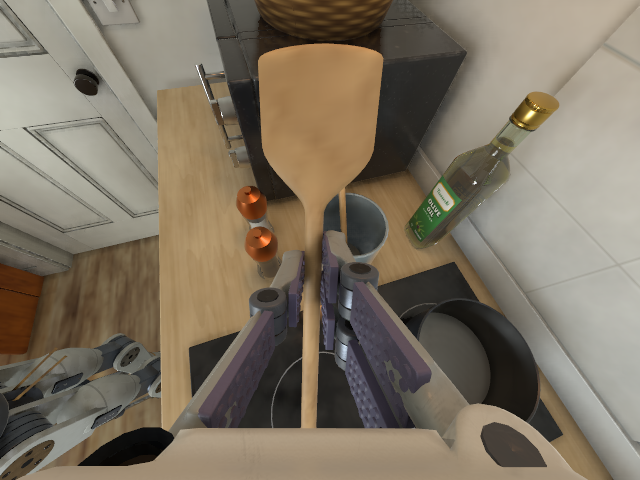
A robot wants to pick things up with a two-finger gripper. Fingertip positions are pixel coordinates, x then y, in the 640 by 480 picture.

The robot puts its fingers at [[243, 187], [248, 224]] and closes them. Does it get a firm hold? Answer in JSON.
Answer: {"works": true}

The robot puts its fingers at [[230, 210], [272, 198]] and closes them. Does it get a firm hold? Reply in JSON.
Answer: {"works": true}

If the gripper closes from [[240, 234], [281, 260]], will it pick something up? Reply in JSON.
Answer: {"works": true}

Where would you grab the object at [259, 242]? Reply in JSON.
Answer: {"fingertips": [[239, 254], [283, 237]]}

